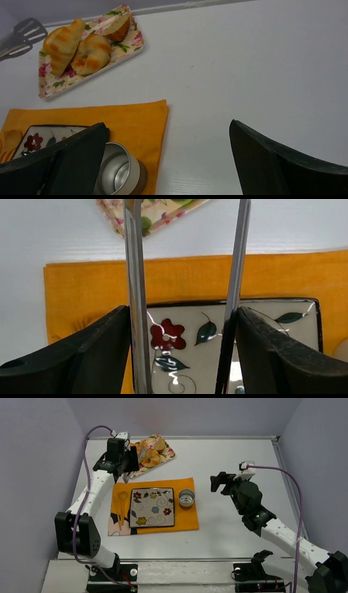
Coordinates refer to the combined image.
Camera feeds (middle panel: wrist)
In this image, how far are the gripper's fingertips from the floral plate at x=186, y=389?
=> Approx. 0.200 m.
